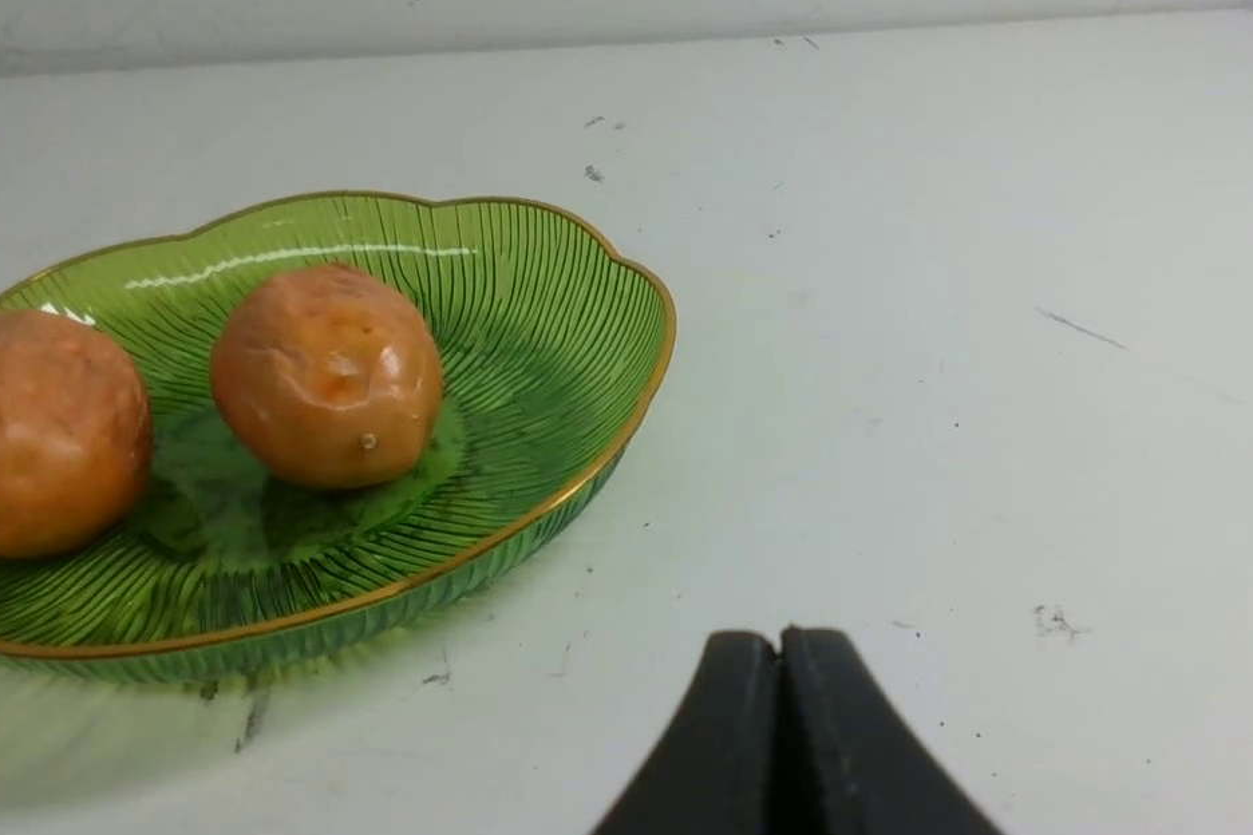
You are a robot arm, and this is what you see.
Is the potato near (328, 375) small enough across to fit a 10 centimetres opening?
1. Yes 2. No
1.
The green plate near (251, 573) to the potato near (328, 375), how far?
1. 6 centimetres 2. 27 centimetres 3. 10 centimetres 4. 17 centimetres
1.
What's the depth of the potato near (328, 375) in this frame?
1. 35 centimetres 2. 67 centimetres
1.
